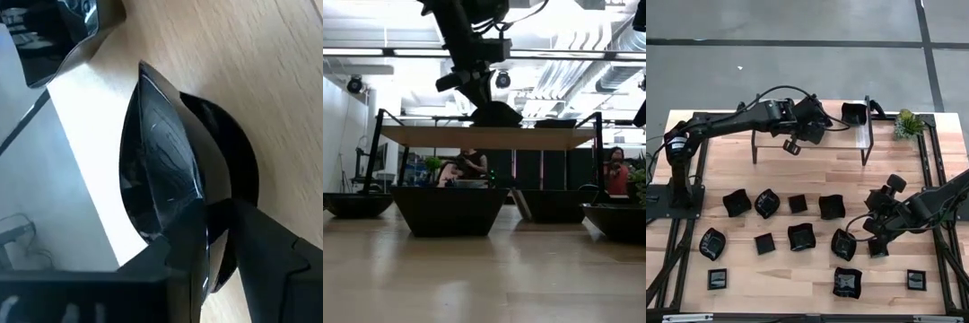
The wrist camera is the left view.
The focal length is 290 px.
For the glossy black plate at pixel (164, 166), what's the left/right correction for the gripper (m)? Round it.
0.02m left, more or less.

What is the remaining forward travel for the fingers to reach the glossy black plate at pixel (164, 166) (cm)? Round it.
About 1cm, forward only.

